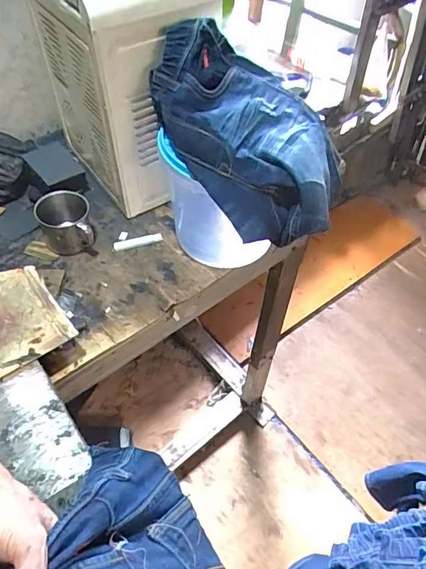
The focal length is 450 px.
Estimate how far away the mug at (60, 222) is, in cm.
73.0
